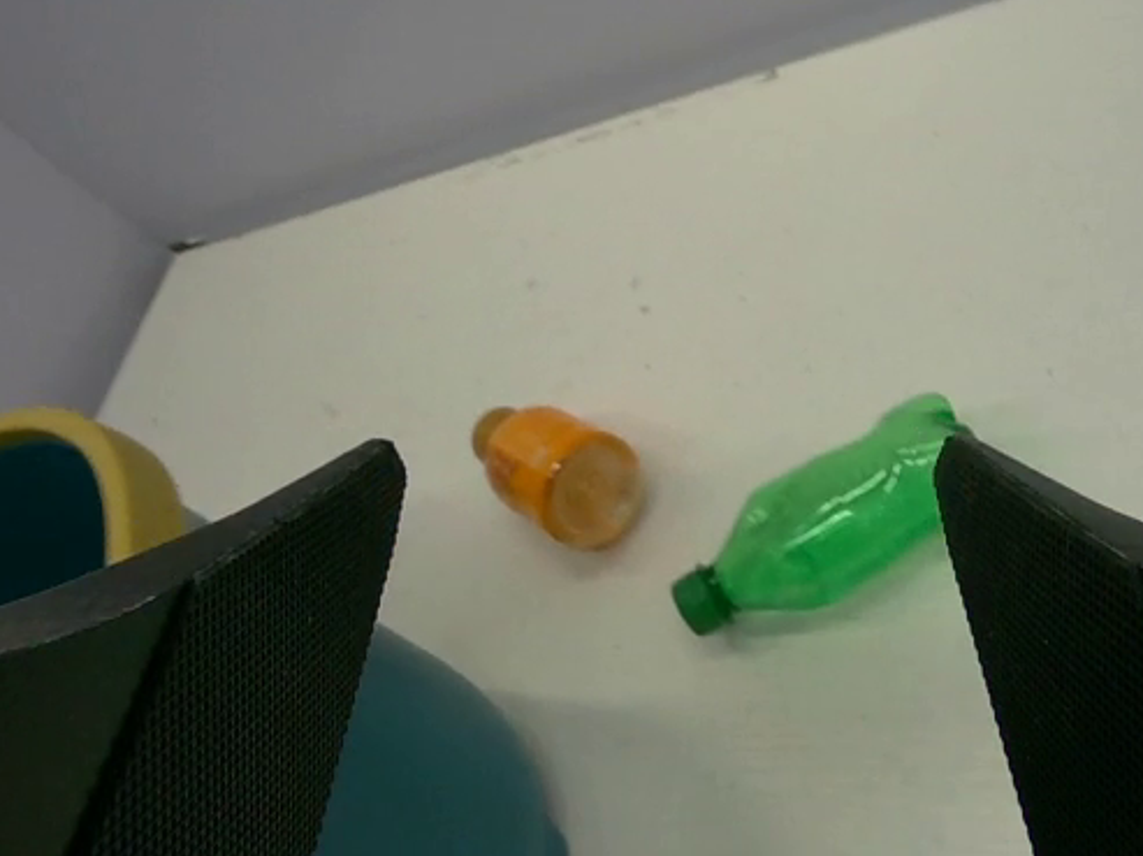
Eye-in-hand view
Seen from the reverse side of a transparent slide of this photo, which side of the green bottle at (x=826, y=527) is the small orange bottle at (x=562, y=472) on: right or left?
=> right
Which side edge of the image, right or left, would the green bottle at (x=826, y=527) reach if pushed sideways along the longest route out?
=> left
